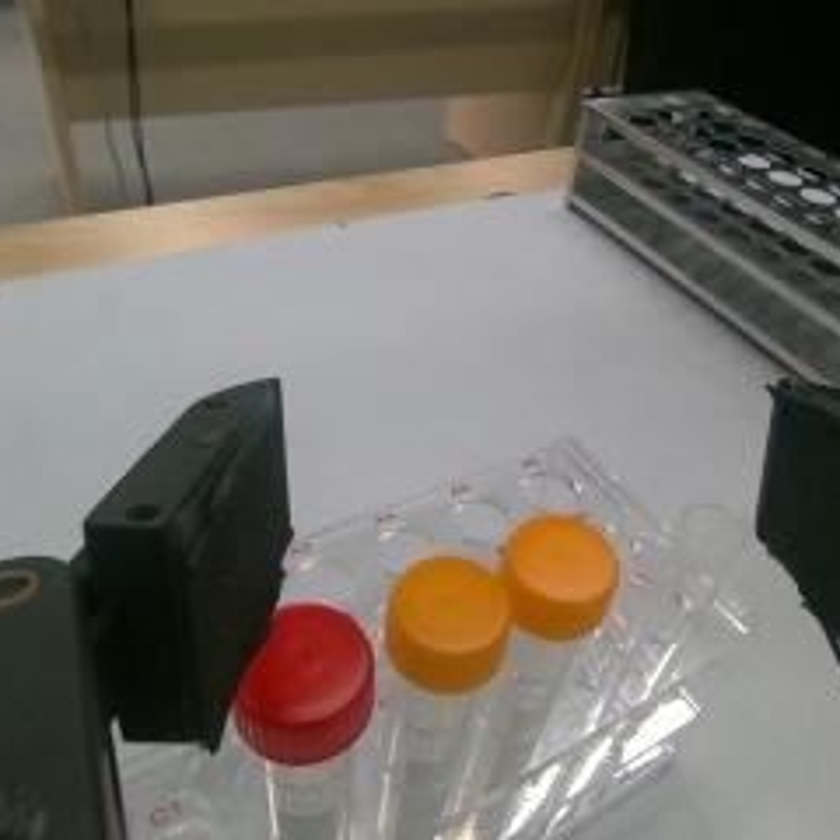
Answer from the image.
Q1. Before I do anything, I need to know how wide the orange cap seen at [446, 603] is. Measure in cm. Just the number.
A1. 2.0

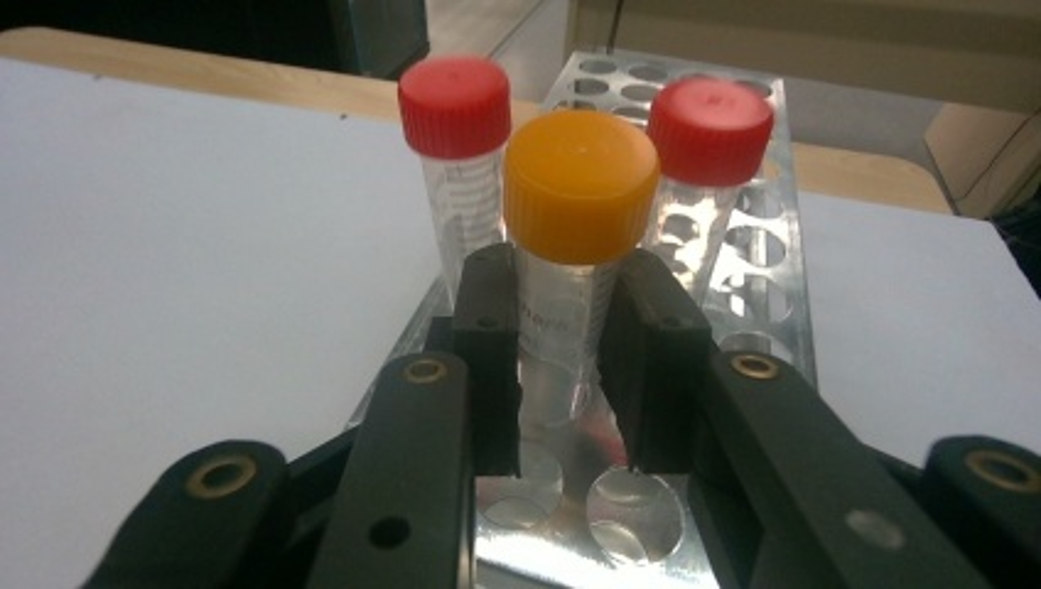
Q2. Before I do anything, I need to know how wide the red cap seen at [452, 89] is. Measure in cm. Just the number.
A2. 2.0

